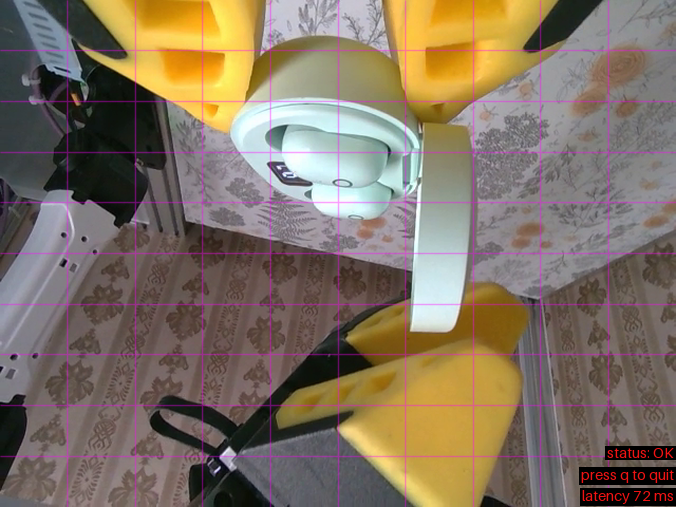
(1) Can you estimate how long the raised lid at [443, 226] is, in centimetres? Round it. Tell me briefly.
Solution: Around 4 cm long.
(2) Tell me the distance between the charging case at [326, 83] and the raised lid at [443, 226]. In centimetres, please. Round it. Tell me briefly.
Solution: Roughly 3 cm.
